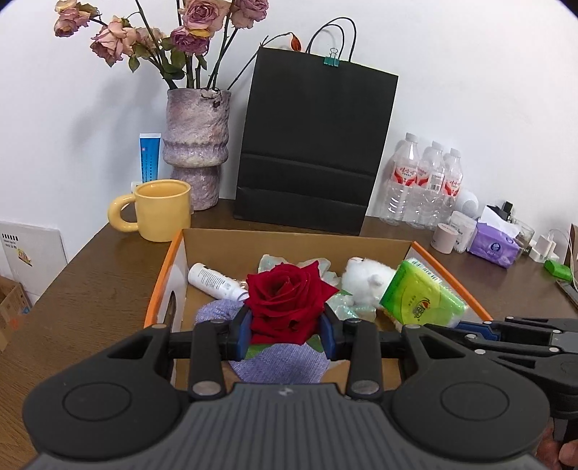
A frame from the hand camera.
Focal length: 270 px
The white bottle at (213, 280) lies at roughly 298 mm from the camera.
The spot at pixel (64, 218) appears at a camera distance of 612 mm.
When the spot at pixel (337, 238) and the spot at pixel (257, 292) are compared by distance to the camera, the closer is the spot at pixel (257, 292).
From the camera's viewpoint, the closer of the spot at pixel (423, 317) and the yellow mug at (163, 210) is the spot at pixel (423, 317).
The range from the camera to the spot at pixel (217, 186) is 545 mm.
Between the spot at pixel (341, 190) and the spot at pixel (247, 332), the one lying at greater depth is the spot at pixel (341, 190).
